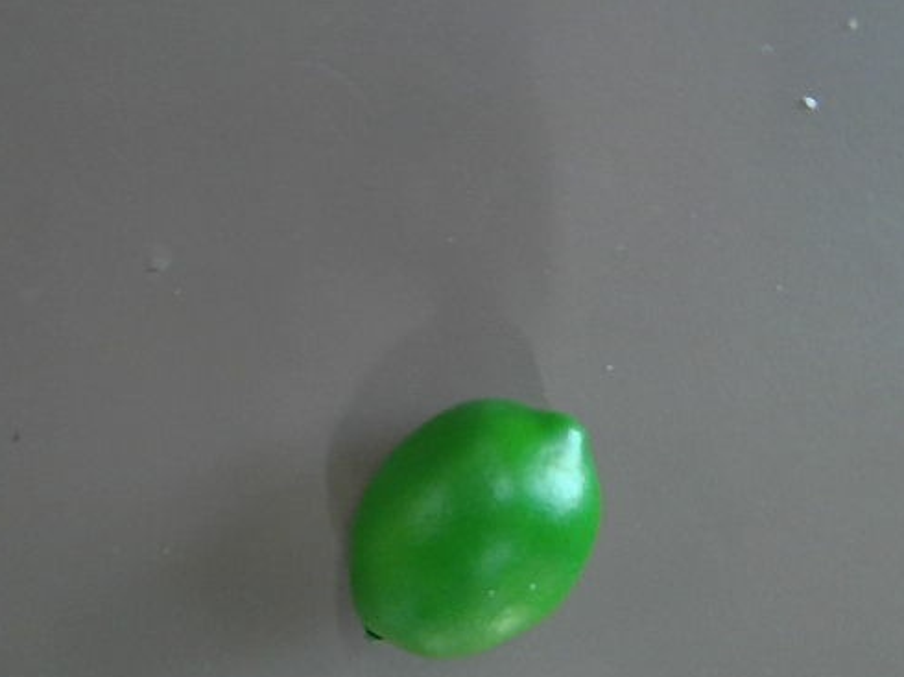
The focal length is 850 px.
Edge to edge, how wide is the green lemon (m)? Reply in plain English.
The green lemon measures 0.059 meters across.
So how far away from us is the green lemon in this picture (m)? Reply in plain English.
The camera sees the green lemon at a depth of 0.199 meters.
